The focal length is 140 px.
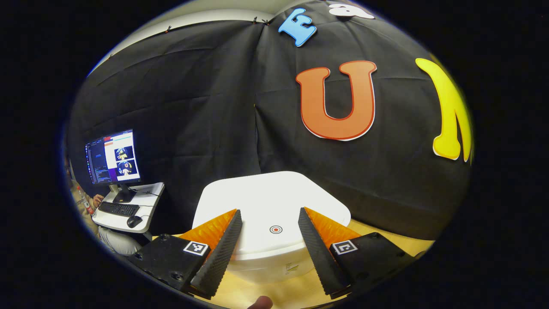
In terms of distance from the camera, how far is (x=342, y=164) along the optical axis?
0.392m

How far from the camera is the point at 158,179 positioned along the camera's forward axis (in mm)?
613

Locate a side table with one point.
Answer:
[147,200]

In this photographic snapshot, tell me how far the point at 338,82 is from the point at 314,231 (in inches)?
17.85

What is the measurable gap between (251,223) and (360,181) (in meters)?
0.353

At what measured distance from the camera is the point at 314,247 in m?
0.085

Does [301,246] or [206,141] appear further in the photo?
[206,141]

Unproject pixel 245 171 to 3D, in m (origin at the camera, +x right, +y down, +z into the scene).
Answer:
(-0.153, 0.075, 0.717)

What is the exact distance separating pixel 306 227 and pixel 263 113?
596mm

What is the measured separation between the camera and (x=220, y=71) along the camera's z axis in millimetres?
531

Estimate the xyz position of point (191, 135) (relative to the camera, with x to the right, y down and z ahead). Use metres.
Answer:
(-0.419, -0.133, 0.606)

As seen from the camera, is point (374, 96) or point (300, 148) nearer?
point (374, 96)

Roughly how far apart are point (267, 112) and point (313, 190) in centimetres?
48.8

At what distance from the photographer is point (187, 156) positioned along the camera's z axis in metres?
0.630

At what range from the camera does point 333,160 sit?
41.8 cm

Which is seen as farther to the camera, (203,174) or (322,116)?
(203,174)

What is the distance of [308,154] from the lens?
492 mm

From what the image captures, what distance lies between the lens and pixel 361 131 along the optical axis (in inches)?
12.78

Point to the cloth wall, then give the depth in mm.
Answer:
(193, 107), 560 mm
